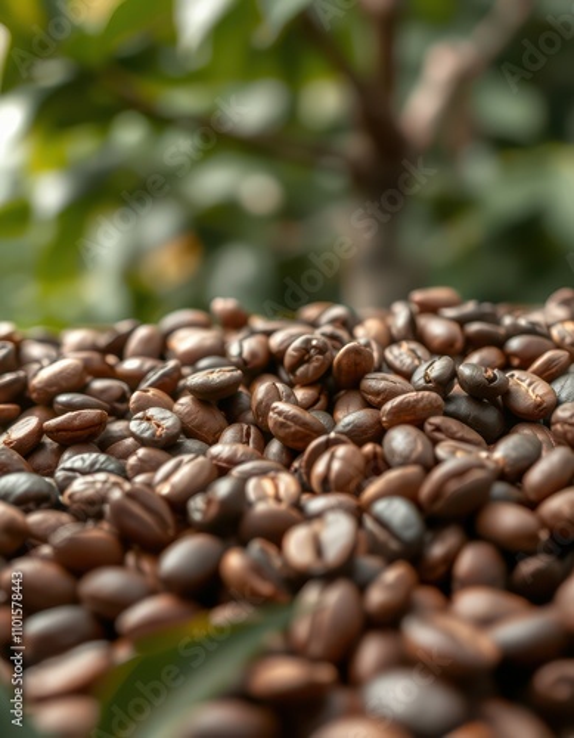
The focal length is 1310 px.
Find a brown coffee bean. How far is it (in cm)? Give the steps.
Location: (289, 679)
Edge pixels: (245, 682), (337, 676)
Size in the image = sqrt((337 - 245)^2 + (682 - 676)^2) = 92 px
Actual size ≈ 1.1 cm
Depth = focal length * actual size / size in the image = 1310 * 1.1 / 92 = 15.7 cm
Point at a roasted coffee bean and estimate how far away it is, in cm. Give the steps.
Location: (449, 644)
Edge pixels: (402, 628), (499, 660)
Size in the image = sqrt((499 - 402)^2 + (660 - 628)^2) = 102 px
Actual size ≈ 1.2 cm
Depth = focal length * actual size / size in the image = 1310 * 1.2 / 102 = 15.4 cm
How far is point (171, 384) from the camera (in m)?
0.198
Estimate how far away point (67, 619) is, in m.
0.162
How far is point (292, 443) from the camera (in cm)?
18.5
